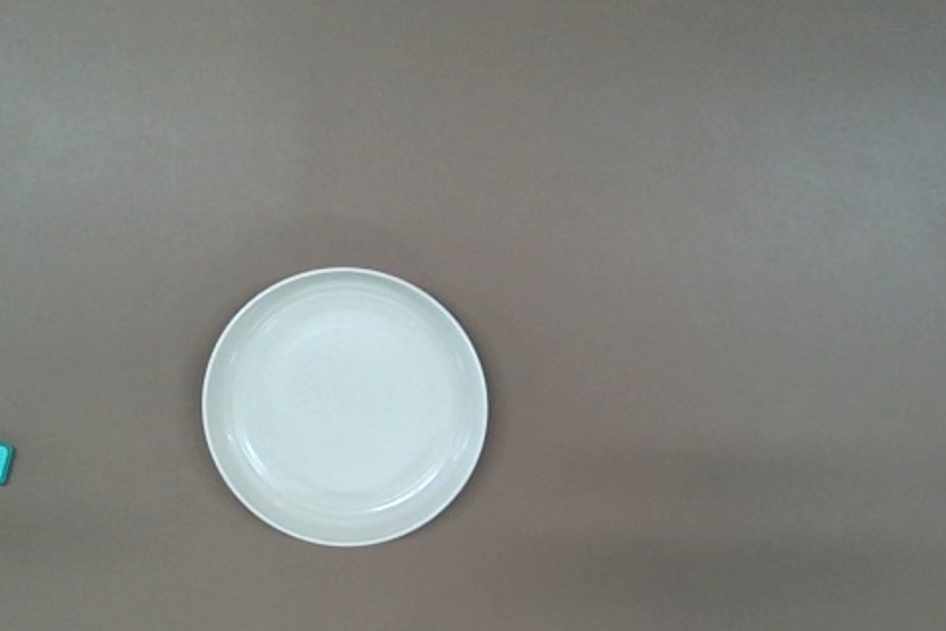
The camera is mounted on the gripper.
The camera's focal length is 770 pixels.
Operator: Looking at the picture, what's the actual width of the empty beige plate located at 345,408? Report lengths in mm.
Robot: About 199 mm across.
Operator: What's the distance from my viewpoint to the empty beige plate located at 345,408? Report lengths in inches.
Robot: About 21.7 in.
